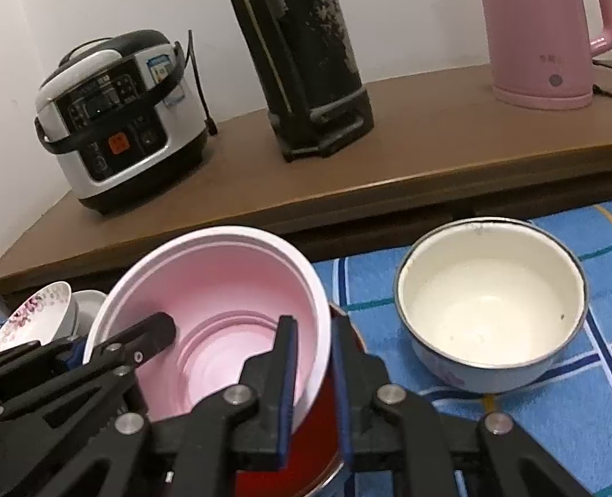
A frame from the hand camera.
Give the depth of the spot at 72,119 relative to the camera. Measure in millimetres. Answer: 316 mm.
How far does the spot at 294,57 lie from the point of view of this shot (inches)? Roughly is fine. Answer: 11 in.
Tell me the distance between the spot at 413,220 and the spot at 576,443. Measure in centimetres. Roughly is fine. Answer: 22 cm.
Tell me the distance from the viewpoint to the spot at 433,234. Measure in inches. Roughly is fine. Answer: 8 in.
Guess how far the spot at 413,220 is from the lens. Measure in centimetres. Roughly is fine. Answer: 29 cm.
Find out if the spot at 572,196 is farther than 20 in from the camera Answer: No.
